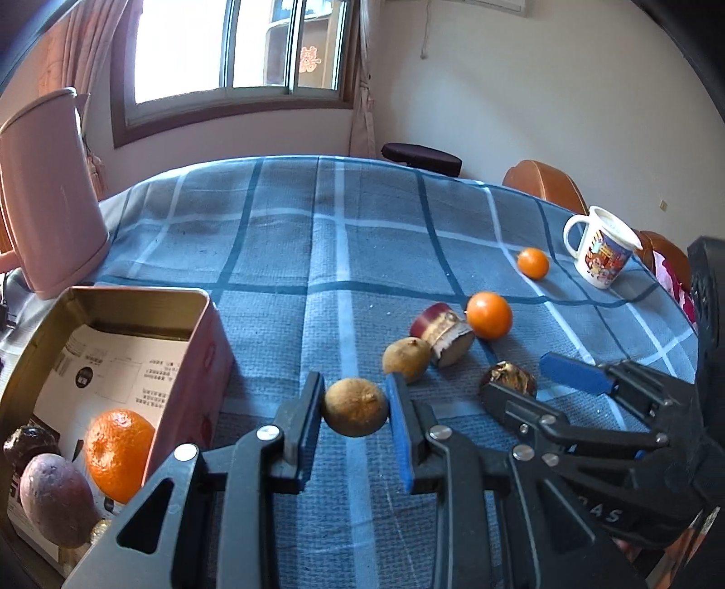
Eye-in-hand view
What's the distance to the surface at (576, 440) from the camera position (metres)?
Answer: 0.075 metres
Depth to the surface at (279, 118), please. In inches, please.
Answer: 49.0 inches
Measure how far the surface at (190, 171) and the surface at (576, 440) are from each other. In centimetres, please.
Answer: 43.3 centimetres
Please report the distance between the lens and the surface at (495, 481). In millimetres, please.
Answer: 61 millimetres
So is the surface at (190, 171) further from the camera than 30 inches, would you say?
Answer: nope
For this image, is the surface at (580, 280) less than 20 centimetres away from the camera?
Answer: nope
